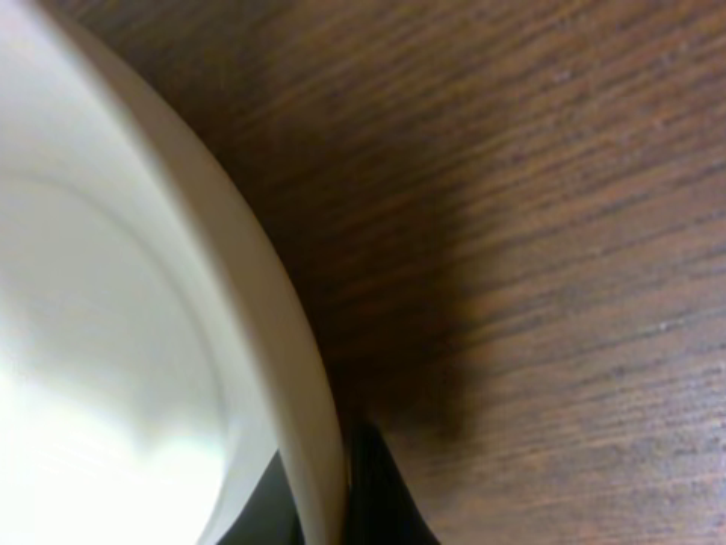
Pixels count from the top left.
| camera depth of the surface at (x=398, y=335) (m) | 0.10 |
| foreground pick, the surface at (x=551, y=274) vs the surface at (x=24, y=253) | surface at (x=551, y=274) |
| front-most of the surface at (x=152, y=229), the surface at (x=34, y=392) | surface at (x=152, y=229) |
